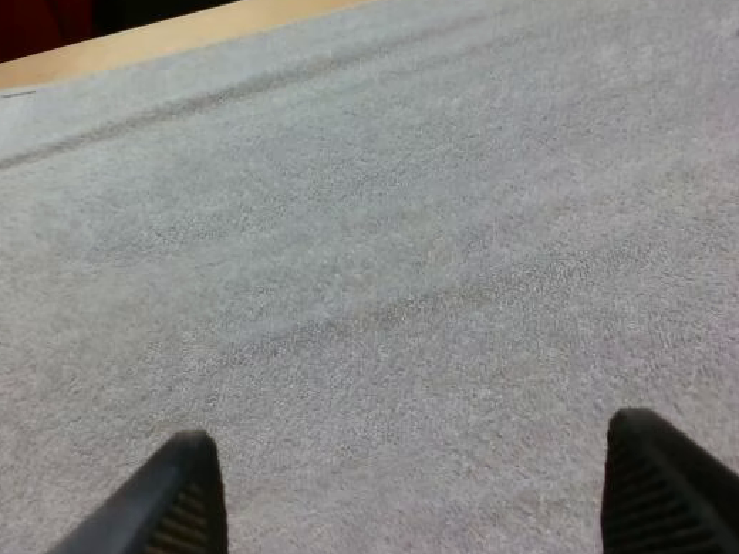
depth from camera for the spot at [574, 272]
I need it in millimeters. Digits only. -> 328
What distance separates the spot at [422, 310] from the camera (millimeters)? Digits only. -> 332
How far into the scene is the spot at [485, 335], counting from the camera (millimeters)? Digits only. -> 317
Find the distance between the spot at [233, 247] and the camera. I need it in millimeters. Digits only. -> 377
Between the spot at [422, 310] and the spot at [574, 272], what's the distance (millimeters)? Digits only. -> 59
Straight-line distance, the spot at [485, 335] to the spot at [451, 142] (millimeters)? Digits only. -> 113
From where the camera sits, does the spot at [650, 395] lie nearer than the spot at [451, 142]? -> Yes
